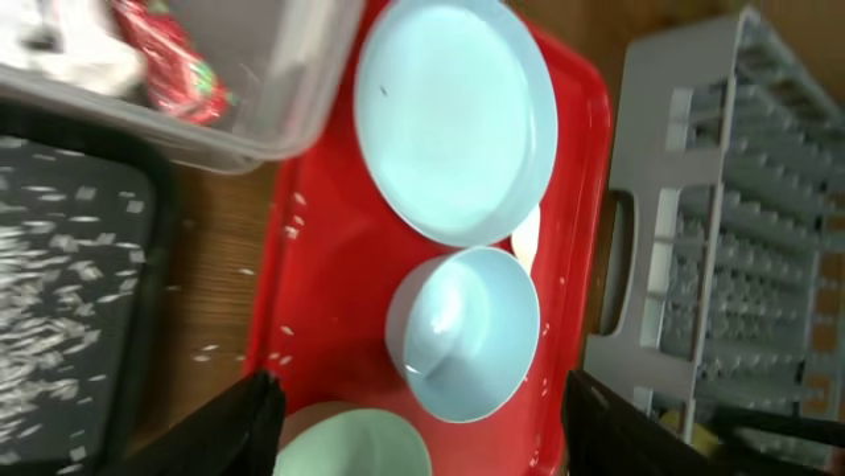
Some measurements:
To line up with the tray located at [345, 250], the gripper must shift left.
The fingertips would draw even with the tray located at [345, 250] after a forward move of 0.178 metres.
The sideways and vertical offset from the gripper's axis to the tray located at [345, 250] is 0.050 metres to the left and 0.058 metres down.
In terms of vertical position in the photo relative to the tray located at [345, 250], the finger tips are further down.
